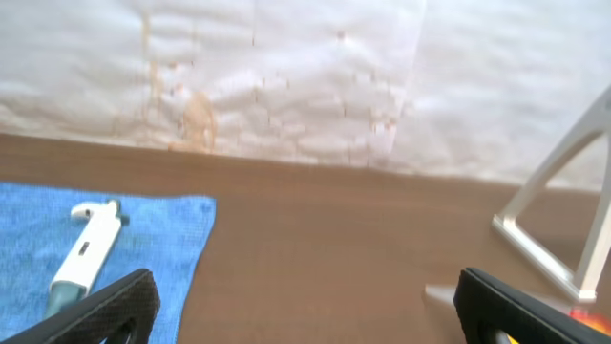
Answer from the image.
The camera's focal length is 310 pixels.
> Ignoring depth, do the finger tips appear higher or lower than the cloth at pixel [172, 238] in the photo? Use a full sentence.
The finger tips are lower in the photo.
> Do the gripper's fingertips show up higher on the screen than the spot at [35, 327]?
Yes.
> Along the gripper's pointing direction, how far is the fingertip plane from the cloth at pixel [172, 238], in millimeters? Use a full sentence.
The fingertips would come level with the cloth at pixel [172, 238] after a forward move of 219 mm.
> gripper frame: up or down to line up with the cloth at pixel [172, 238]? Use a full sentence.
In the gripper frame, pointing straight at the cloth at pixel [172, 238] requires the gripper to move down.
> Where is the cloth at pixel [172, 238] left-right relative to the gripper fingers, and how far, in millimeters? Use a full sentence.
The left-right offset of the cloth at pixel [172, 238] with respect to the end effector is 169 mm to the left.
